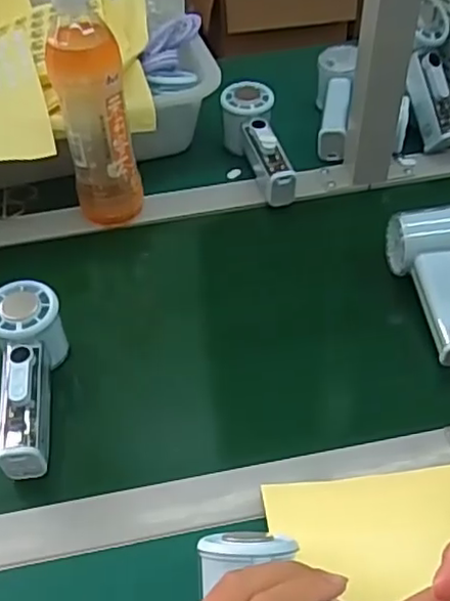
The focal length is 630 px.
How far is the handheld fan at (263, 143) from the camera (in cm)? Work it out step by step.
Endpoints: (239, 81), (273, 207)
Real span ≈ 14.0 cm
Apparent span = √((273 − 239)² + (207 − 81)²) = 131 px
Distance from the camera = focal length × real span ÷ apparent span = 630 × 14.0 ÷ 131 = 67.3 cm
